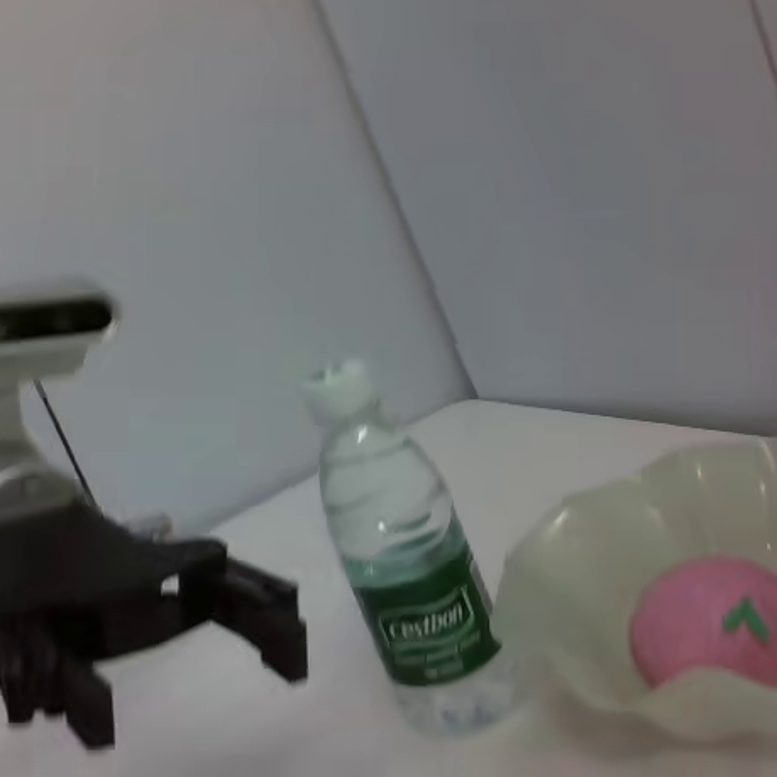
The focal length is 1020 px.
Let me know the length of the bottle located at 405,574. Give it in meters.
Looks like 0.177 m.

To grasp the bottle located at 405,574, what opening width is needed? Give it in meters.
Maybe 0.057 m.

